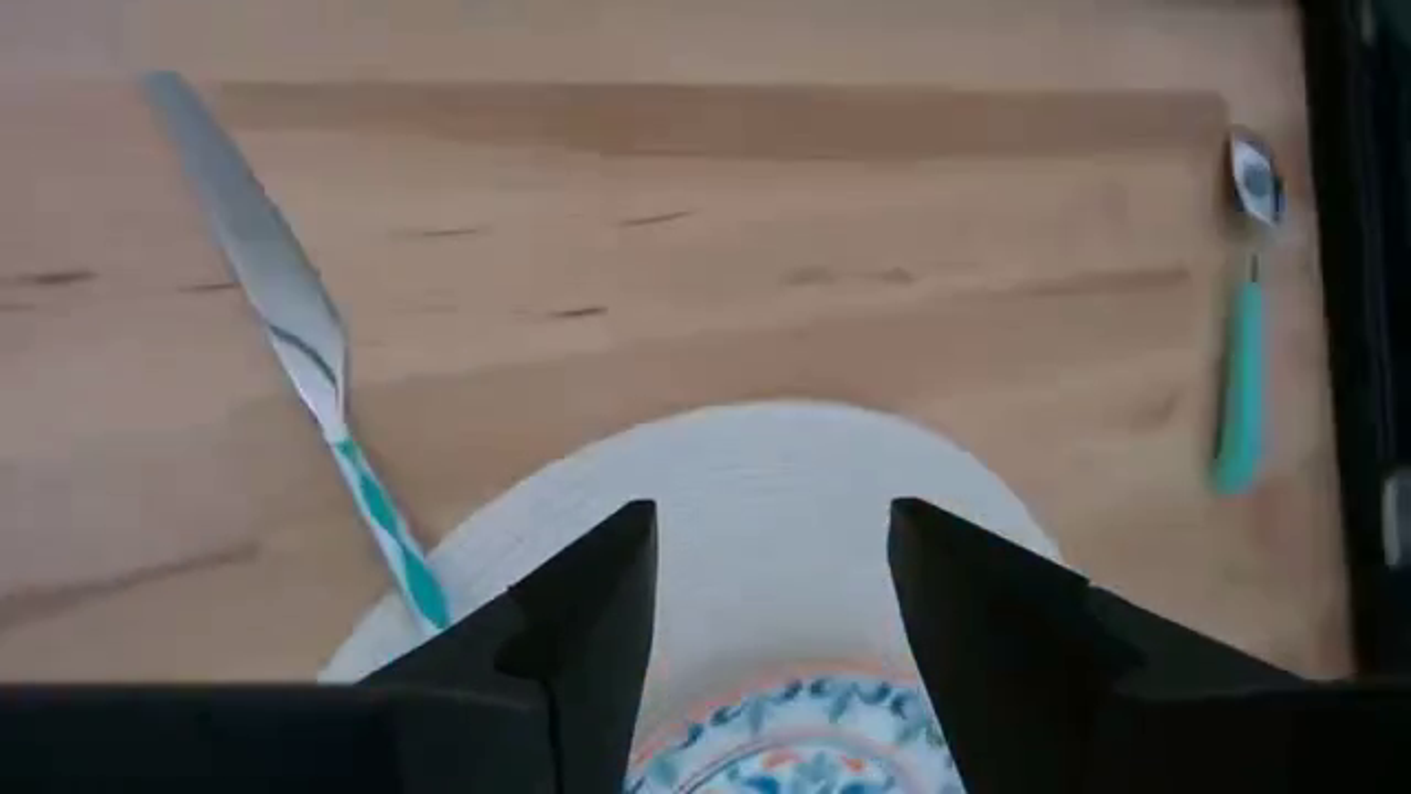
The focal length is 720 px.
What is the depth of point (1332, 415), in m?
0.442
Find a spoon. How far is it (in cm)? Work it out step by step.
Location: (1257, 179)
Edges: (1241, 491), (1258, 141)
Span in pixels = √((1258 − 1241)² + (491 − 141)²) = 350 px
Physical span ≈ 19.8 cm
Depth = focal length × physical span ÷ span in pixels = 720 × 19.8 ÷ 350 = 40.7 cm
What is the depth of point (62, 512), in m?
0.185
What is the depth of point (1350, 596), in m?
0.443
